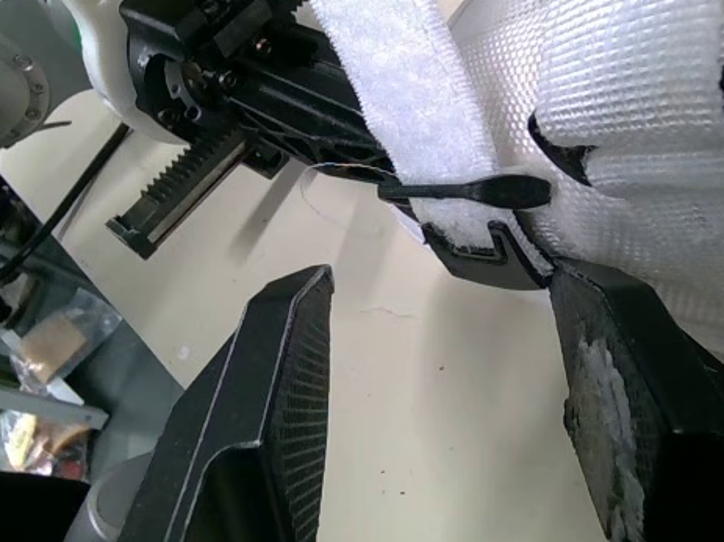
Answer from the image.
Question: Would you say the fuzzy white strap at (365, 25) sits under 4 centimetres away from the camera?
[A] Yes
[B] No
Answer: B

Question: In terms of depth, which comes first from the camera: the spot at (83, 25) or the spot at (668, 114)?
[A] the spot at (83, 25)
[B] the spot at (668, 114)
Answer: B

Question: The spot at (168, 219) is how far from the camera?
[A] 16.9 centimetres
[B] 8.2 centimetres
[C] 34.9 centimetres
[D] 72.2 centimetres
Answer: A

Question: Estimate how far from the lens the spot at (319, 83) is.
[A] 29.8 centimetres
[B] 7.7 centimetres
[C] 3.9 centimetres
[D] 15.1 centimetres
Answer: D

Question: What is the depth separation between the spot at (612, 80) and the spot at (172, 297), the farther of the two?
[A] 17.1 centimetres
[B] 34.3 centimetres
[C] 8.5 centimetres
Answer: A

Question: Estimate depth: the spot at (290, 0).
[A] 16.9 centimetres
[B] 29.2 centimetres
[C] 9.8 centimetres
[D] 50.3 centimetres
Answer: A

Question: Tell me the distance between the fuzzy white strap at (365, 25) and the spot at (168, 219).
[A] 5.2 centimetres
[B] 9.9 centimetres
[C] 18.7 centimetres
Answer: B

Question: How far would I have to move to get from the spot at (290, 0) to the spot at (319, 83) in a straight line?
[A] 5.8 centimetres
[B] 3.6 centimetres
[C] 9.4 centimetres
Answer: B

